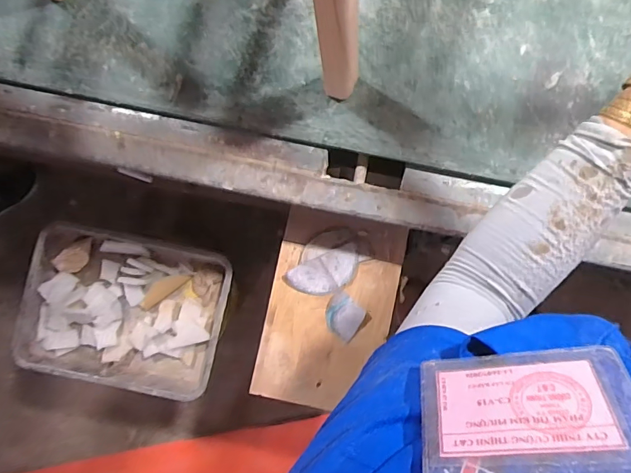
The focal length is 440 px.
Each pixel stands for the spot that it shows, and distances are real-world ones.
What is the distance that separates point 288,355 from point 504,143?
463 mm

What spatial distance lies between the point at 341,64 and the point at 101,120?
373mm

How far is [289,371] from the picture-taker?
0.722 metres

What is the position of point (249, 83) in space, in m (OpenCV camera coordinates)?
(-0.092, -0.217, 0.642)

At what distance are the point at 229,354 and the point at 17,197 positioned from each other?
864 millimetres

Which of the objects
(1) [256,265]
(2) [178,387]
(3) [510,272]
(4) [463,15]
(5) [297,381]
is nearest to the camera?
(3) [510,272]

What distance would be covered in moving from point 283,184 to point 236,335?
2.745 ft

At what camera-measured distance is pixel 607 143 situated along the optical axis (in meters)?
0.288

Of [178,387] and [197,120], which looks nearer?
[197,120]

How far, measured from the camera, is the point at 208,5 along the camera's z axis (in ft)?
2.149

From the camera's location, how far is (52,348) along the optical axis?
1.016 m

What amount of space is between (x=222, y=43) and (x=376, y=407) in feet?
1.882

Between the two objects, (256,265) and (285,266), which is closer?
(285,266)

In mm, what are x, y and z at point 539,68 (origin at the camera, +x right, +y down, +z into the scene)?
(317, -237, 601)

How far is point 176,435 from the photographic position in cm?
141.1

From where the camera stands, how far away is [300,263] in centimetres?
73.3

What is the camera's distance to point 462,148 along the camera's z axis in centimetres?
60.3

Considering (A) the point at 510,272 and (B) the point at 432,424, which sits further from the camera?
(A) the point at 510,272

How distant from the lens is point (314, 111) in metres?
0.629

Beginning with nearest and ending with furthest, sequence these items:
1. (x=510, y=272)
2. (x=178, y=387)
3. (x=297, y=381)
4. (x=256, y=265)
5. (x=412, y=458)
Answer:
(x=412, y=458) < (x=510, y=272) < (x=297, y=381) < (x=178, y=387) < (x=256, y=265)

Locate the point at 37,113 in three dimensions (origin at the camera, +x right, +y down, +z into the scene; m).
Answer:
(-0.396, -0.177, 0.676)

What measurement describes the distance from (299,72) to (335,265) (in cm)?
30.1

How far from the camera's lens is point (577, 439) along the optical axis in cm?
18.7
